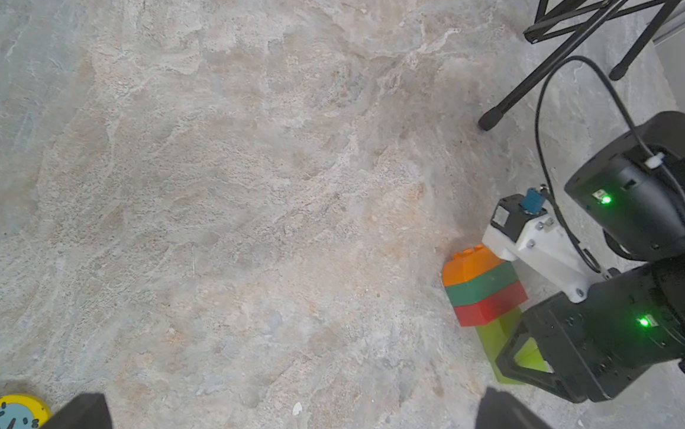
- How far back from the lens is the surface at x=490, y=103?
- 50.6 centimetres
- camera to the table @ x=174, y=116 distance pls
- 32.7 centimetres
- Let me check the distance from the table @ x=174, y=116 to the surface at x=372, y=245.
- 21.1 centimetres
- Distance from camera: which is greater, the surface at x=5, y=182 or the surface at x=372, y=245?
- the surface at x=372, y=245
